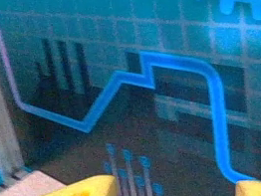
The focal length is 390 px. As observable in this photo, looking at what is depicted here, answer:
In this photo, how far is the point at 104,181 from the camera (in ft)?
0.30

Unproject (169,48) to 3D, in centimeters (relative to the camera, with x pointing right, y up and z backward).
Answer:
(4.5, 5.9, -45.2)

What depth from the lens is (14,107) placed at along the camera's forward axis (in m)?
0.82

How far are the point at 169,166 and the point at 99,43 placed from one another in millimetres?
193

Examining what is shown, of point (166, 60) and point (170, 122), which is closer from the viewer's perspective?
point (166, 60)

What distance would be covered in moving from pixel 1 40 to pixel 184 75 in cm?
42.9

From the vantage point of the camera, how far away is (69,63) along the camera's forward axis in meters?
0.61

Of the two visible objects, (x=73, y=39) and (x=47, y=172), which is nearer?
(x=73, y=39)

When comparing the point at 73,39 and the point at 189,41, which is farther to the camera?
the point at 73,39

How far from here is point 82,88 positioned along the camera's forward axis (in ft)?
2.02

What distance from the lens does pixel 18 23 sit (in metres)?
0.68

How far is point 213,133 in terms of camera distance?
45.4 centimetres

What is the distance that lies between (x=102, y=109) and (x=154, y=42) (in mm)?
172

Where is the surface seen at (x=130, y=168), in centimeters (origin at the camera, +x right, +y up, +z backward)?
(0.2, -10.5, -60.4)

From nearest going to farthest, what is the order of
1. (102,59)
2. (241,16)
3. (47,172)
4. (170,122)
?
(241,16) < (170,122) < (102,59) < (47,172)

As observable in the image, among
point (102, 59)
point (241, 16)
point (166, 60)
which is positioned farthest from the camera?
point (102, 59)

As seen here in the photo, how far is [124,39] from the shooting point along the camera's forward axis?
502mm

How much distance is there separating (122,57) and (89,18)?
0.248ft

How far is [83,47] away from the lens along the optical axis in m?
0.57

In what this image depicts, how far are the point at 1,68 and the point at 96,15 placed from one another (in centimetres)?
33.9

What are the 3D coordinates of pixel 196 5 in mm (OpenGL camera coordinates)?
(69, 98, -399)

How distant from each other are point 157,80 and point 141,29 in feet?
0.22

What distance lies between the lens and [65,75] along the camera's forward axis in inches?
24.95
